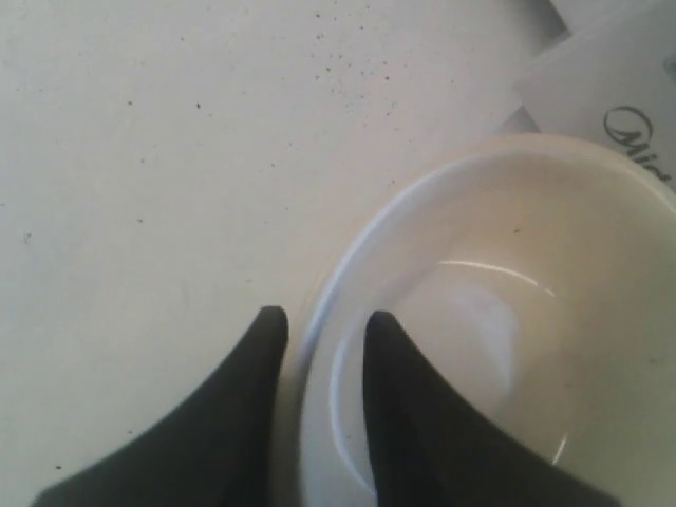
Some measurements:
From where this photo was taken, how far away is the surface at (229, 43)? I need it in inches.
Around 6.9 inches.
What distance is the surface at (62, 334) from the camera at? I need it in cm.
Maybe 14.5 centimeters.
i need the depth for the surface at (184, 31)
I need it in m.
I'd estimate 0.172 meters.
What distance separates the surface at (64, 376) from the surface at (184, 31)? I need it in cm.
Looks like 11.2 centimeters.
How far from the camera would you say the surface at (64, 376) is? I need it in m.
I'd estimate 0.143 meters.
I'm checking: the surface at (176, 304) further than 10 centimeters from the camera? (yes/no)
yes
